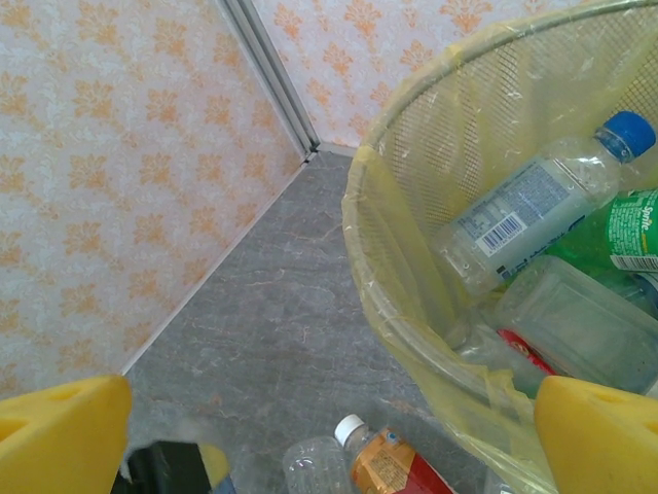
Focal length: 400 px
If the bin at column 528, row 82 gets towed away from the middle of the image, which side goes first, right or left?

right

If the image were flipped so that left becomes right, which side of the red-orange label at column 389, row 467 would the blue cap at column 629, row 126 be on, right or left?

left

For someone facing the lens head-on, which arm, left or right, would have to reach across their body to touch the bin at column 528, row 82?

right

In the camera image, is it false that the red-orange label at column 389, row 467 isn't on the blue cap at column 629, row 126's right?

no

